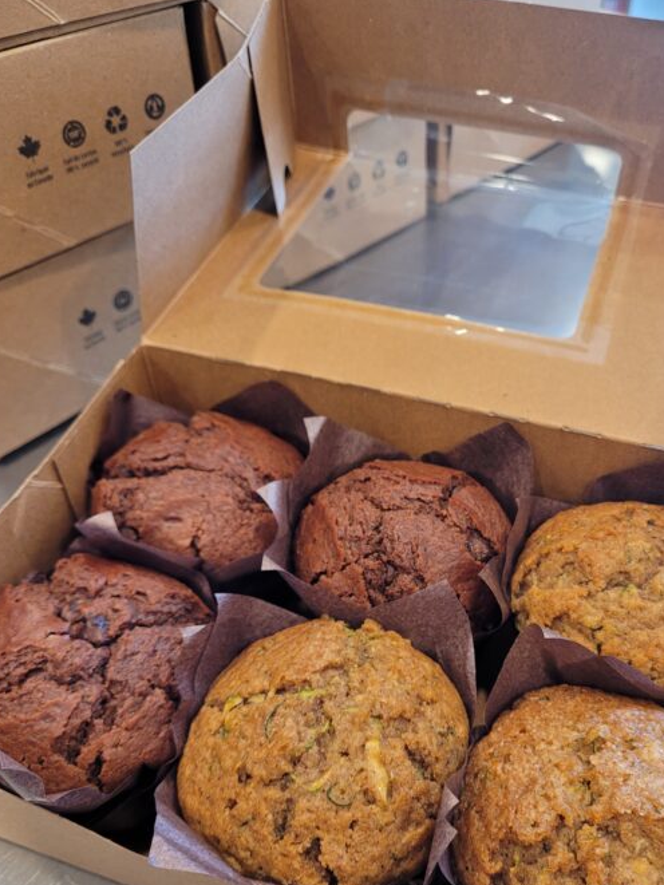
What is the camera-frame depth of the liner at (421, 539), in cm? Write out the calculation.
Edge pixels: (264, 492), (534, 492)
Actual span across the line of sight ≈ 11.0 cm
Span in pixels = 534 − 264 = 270 px
Focal length ≈ 800 px
Distance from the camera = focal length × actual span ÷ span in pixels = 800 × 11.0 ÷ 270 = 32.6 cm
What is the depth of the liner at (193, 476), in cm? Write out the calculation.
Edge pixels: (94, 464), (277, 523)
Actual span across the line of sight ≈ 8.2 cm
Span in pixels = √((277 − 94)² + (523 − 464)²) = 192 px
Distance from the camera = focal length × actual span ÷ span in pixels = 800 × 8.2 ÷ 192 = 34.2 cm
